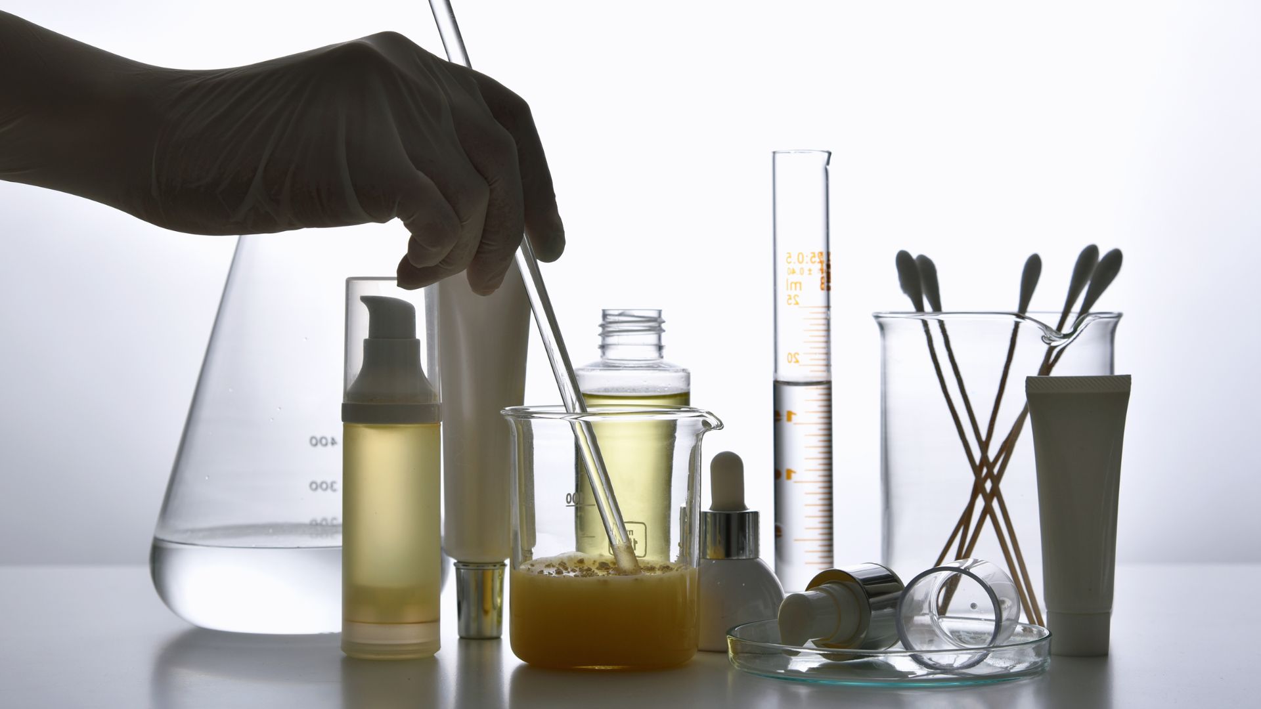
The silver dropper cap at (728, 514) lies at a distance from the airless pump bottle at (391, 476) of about 11 cm.
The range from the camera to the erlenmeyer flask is 62 cm.
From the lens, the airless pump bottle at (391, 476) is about 58 cm away.
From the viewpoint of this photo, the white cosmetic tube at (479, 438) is 61 cm away.
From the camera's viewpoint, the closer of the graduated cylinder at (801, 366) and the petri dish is the petri dish.
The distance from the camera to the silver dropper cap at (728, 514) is 59 cm.
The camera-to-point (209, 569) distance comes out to 60 cm.
